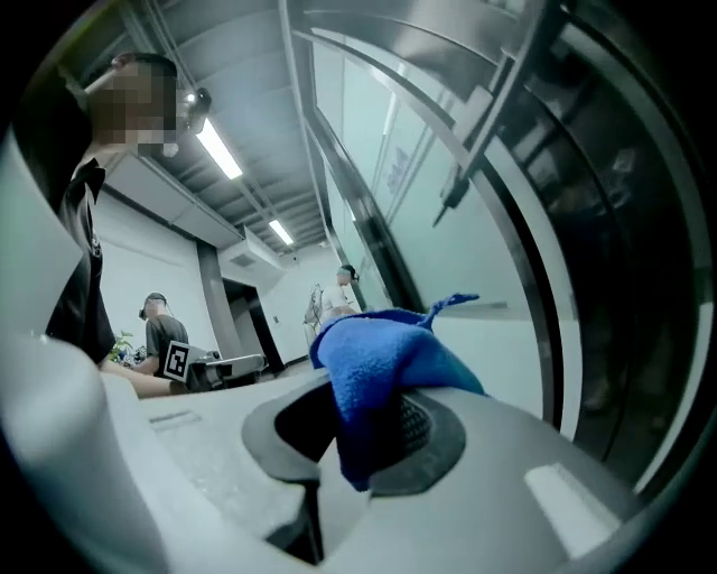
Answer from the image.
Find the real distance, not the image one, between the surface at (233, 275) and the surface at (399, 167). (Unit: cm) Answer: They're about 417.8cm apart.
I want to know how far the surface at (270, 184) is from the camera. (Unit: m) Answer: Roughly 2.481m from the viewpoint.
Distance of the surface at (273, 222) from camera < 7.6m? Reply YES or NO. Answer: YES
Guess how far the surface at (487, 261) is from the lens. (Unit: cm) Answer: 34.2cm from the camera.
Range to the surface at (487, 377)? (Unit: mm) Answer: Close to 439mm.
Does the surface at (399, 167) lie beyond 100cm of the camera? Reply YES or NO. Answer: NO
